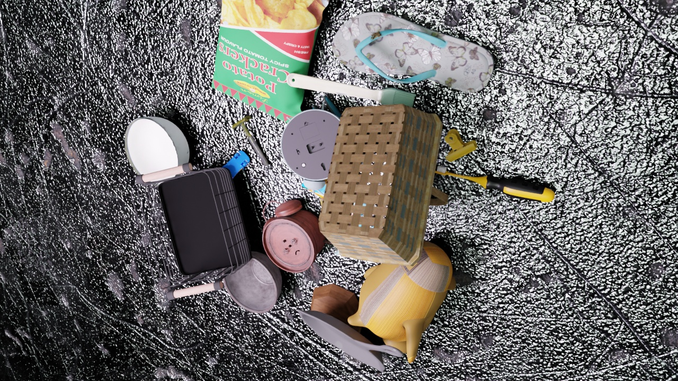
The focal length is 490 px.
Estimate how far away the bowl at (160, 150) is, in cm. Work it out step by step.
Edge pixels: (155, 116), (155, 182)
Physical size across the line of sight ≈ 14.4 cm
Size in pixels = 182 - 116 = 66 px
Depth = focal length × physical size / size in pixels = 490 × 14.4 / 66 = 106.9 cm
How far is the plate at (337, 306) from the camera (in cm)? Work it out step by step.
Edge pixels: (313, 293), (357, 310)
Physical size across the line of sight ≈ 10.1 cm
Size in pixels = √((357 - 313)² + (310 - 293)²) = 47 px
Depth = focal length × physical size / size in pixels = 490 × 10.1 / 47 = 105.3 cm
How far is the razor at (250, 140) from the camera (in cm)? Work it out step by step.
Edge pixels: (234, 123), (269, 164)
Physical size across the line of sight ≈ 10.9 cm
Size in pixels = √((269 - 234)² + (164 - 123)²) = 54 px
Depth = focal length × physical size / size in pixels = 490 × 10.9 / 54 = 98.9 cm
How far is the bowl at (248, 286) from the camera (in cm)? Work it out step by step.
Edge pixels: (236, 303), (276, 266)
Physical size across the line of sight ≈ 12.1 cm
Size in pixels = √((276 - 236)² + (303 - 266)²) = 54 px
Depth = focal length × physical size / size in pixels = 490 × 12.1 / 54 = 109.8 cm
